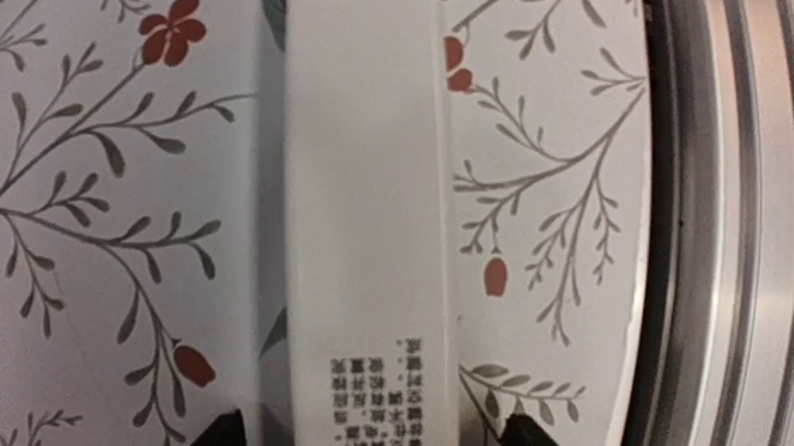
need to line the fingers up with the metal rail at pixel [744, 215], which way, left or right? right
Looking at this frame, how far are the fingertips from the remote control at pixel [369, 148] (cm)? Leave out the unit. 6.1
How far into the scene is the metal rail at pixel [744, 215], counting from the camera (cm)? Leave out the unit. 10.9
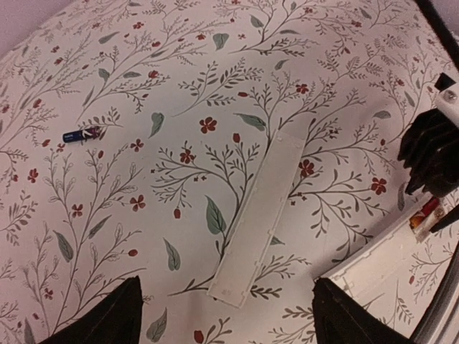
need to line the fingers up with the flat white cover strip at pixel [258, 216], which way, left or right? right
How far into the scene is the flat white cover strip at pixel [258, 216], counting from the camera (cm)? Leave out the unit. 18.7
